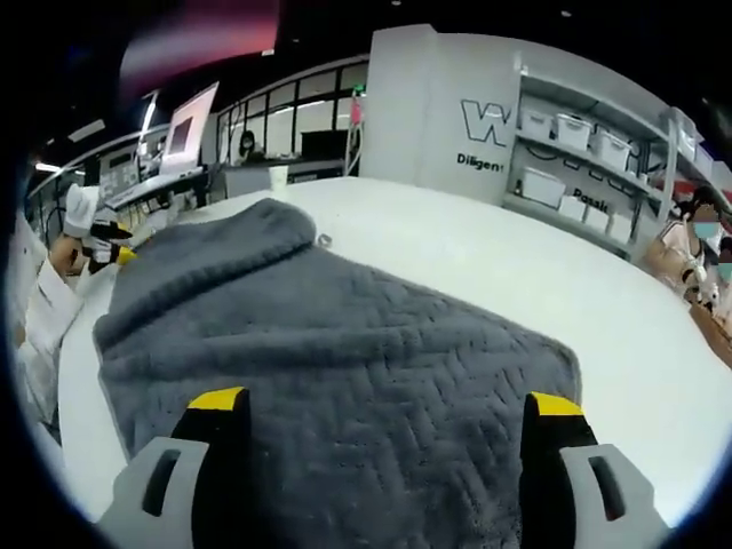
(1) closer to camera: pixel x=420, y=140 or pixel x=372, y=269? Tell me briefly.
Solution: Pixel x=372, y=269, I think.
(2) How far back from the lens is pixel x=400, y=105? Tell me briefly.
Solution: Somewhere near 216.7 centimeters.
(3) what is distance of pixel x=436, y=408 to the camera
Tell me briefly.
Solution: It's about 14.2 centimeters away.
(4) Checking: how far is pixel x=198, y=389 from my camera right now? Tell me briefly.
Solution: Depth: 12.8 centimeters.
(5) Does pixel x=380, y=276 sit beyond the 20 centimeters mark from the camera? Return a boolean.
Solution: True
